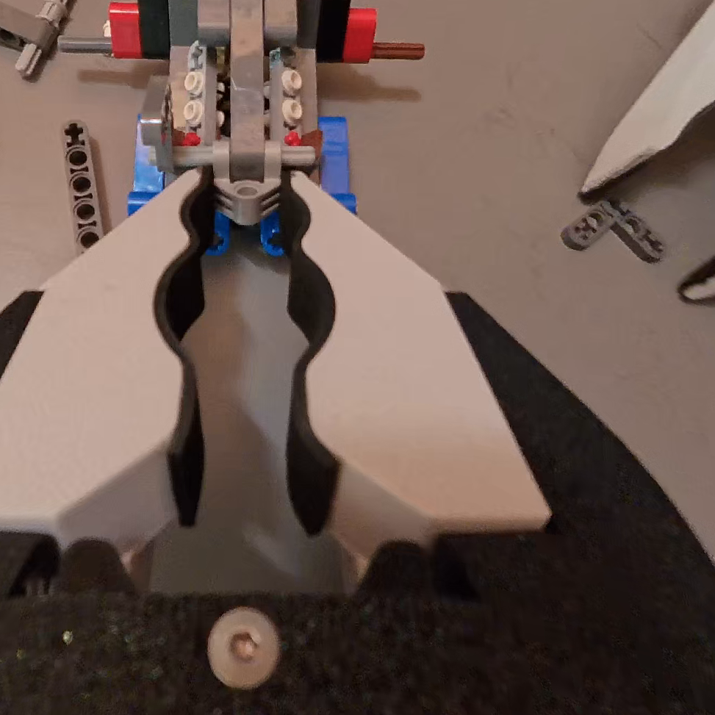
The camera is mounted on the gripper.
What's the distance from my viewpoint to the surface at (669, 212)? Use cm.
20.0 centimetres
Give the depth of the surface at (74, 178) relative to the camera. Use cm.
14.1 centimetres
For this image, is the surface at (578, 608) less than 5 centimetres away from the camera?
No
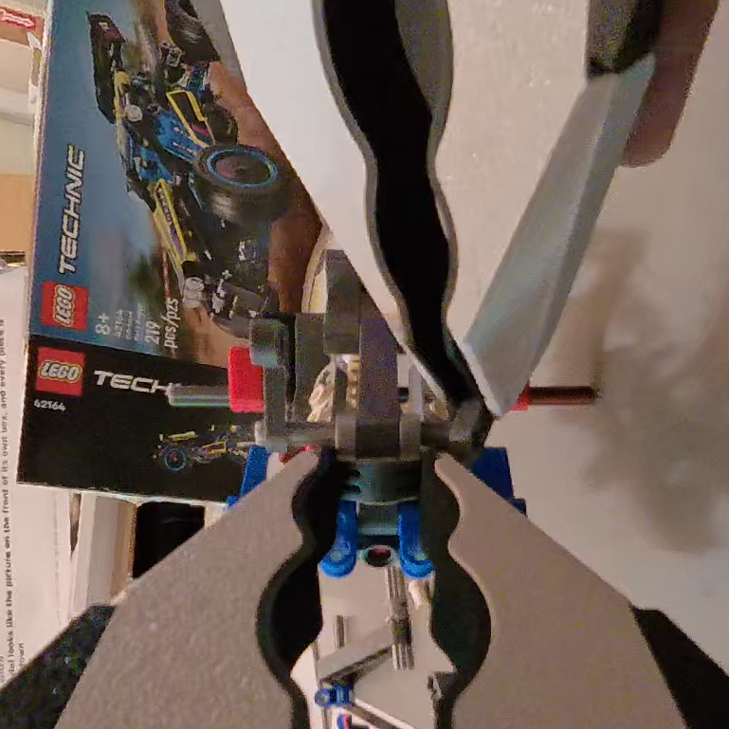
What's the distance from my viewpoint to the surface at (4, 613)? Use cm.
43.7 centimetres
Give the depth of the surface at (714, 580) relative to the camera. Use cm.
14.1 centimetres
For this image, is the surface at (25, 402) less than 23 centimetres away from the camera?
No
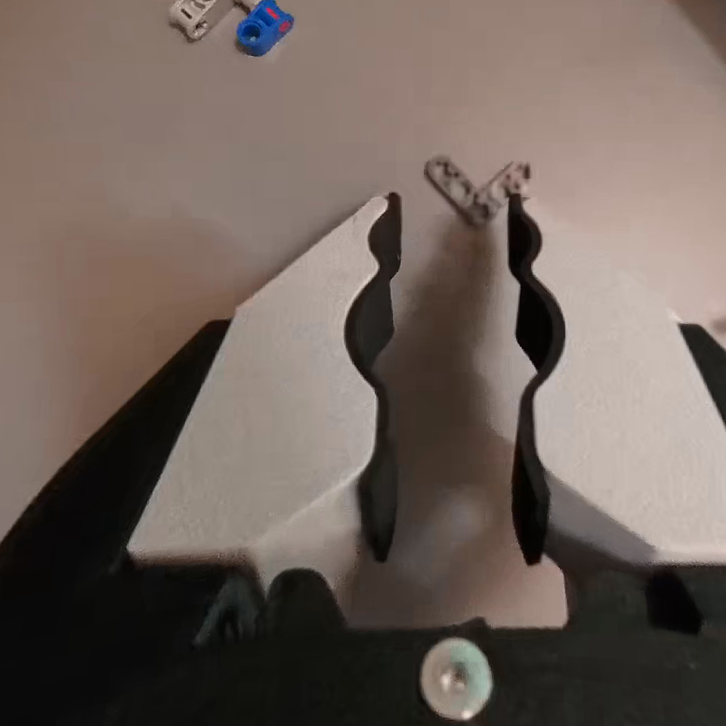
What's the distance from my viewpoint to the surface at (560, 464)? Use cm.
7.2 centimetres
Give the depth of the surface at (246, 277) relative to the camera. Use cm.
17.3 centimetres
For this image, is the surface at (193, 481) less than 16 centimetres away from the camera?
Yes
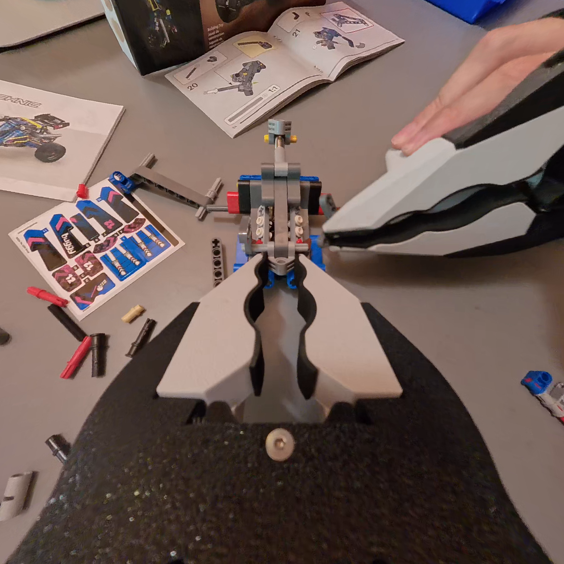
What's the distance from my viewpoint to the surface at (88, 303)? Use cm.
15.0 centimetres
Give the depth of the surface at (352, 99) relative to the camera. Use cm.
24.3 centimetres
For this image, is the surface at (388, 345) less than 3 centimetres away from the camera?
No
